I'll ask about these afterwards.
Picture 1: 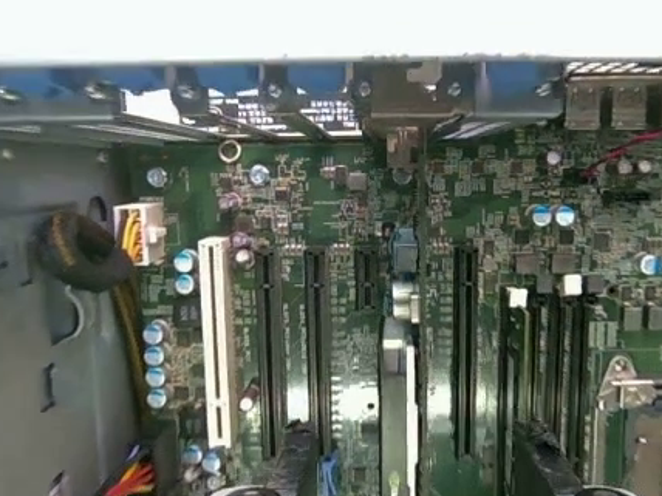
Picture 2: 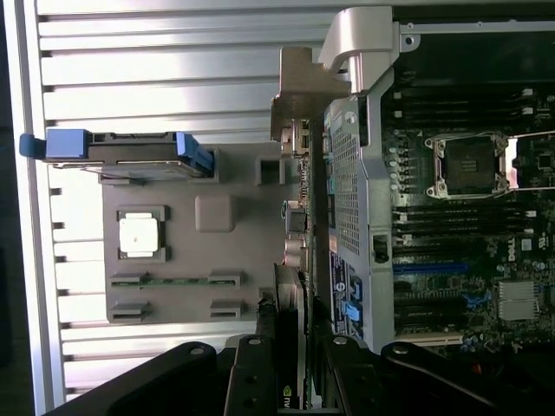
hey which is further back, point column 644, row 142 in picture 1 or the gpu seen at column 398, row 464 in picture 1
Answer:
point column 644, row 142 in picture 1
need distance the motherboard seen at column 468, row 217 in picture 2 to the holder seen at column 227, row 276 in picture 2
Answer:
28.3 centimetres
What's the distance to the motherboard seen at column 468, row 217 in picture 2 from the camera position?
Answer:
39.1 centimetres
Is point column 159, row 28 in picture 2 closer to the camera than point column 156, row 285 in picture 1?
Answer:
no
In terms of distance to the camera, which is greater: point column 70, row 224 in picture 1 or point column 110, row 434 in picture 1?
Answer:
point column 110, row 434 in picture 1
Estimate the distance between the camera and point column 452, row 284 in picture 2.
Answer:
39.5 centimetres
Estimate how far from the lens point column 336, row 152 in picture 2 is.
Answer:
33.8 centimetres
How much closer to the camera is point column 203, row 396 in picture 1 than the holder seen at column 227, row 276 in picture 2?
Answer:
11.4 centimetres
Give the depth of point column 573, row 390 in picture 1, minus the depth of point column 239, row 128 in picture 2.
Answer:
-15.1 centimetres
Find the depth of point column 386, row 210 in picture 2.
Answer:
23.8 centimetres
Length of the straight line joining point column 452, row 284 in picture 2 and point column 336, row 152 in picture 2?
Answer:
21.3 centimetres
